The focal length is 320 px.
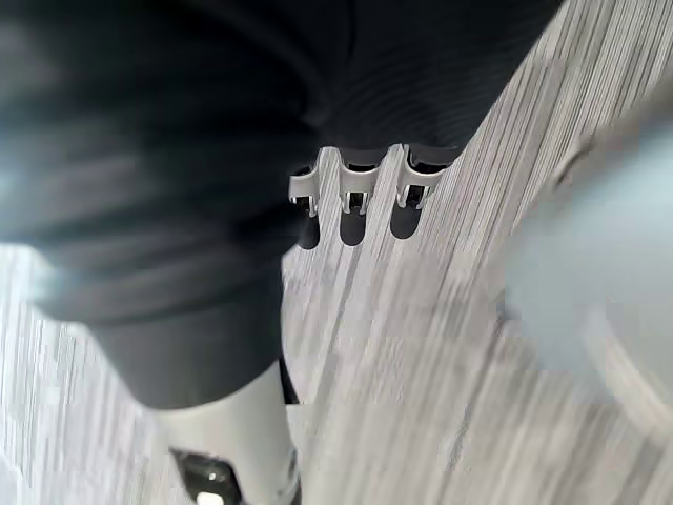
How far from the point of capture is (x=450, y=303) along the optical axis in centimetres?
56.3

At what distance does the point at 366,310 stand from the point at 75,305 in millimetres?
609

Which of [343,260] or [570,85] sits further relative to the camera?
[343,260]

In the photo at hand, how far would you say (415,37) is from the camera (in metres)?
0.05

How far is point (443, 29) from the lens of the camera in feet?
0.16

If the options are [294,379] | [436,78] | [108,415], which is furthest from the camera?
[108,415]

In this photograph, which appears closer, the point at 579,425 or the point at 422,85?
the point at 422,85

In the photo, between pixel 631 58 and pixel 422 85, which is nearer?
pixel 422 85

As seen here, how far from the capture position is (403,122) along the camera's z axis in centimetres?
6.9

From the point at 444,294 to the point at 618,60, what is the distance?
414 millimetres

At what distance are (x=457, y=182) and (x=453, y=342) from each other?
279mm

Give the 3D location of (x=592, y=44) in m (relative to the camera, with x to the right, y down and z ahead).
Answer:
(0.378, -0.317, 0.446)

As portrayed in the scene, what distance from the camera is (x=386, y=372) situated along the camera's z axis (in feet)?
2.06

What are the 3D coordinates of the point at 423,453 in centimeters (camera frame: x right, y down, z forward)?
(18.1, 35.9, 60.9)

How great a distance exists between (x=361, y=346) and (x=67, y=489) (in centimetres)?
150.7

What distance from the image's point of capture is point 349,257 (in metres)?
0.64

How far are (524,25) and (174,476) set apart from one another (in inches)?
48.40

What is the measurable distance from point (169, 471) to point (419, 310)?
92.1 centimetres

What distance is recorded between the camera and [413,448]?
2.026ft

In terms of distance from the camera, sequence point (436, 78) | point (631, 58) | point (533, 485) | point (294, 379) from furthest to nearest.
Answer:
point (294, 379)
point (533, 485)
point (631, 58)
point (436, 78)

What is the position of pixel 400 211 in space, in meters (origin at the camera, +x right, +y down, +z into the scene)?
(0.040, -0.030, 0.177)

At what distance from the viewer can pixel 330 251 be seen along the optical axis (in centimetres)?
66.1

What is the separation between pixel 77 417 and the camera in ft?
3.89
